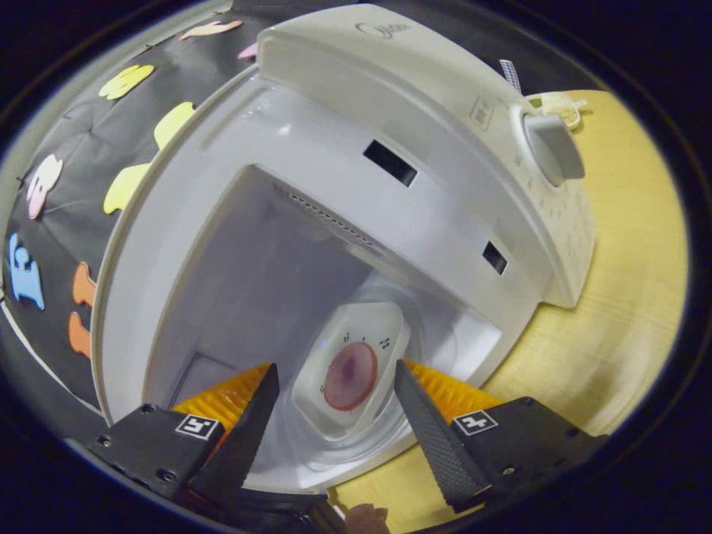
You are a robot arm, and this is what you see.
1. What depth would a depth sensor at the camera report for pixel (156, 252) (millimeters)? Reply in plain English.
Close to 61 mm.
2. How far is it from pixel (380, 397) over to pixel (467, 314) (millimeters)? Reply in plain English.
Estimated: 90 mm.
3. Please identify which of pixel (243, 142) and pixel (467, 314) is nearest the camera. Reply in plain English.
Pixel (243, 142) is closest.
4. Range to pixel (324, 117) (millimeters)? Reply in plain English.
70 mm, roughly.
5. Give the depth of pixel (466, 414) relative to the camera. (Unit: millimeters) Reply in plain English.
Depth: 75 mm.
